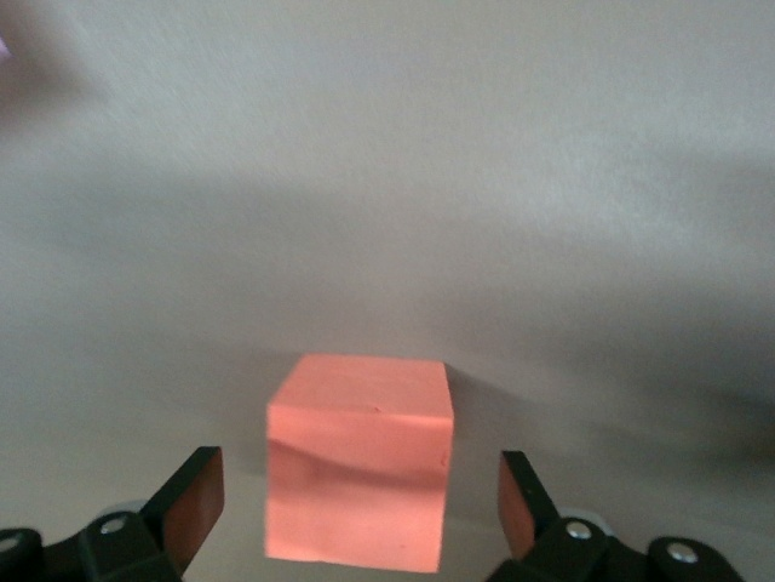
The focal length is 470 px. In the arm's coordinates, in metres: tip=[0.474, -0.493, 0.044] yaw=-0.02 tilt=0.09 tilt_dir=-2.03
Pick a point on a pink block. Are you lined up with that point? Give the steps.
Pink block: pixel (359, 427)
Where the gripper would land: (361, 473)
Error right in the image ≈ 0.001 m
Error up in the image ≈ 0.022 m
Image right, in the arm's axes = (cos(yaw), sin(yaw)) = (cos(-0.02), sin(-0.02)) = (1.000, -0.020)
Image up, in the arm's axes = (-sin(yaw), cos(yaw)) = (0.020, 1.000)
Move = error right · image right + error up · image up = 0.001 · (1.000, -0.020) + 0.022 · (0.020, 1.000) = (0.001, 0.022) m
New position = tip + move = (0.474, -0.493) + (0.001, 0.022) = (0.475, -0.471) m
Length of the move = √(0.001² + 0.022²) = 0.022 m
Lined up (within 0.02 m)? 0.022 ≥ 0.02, so no
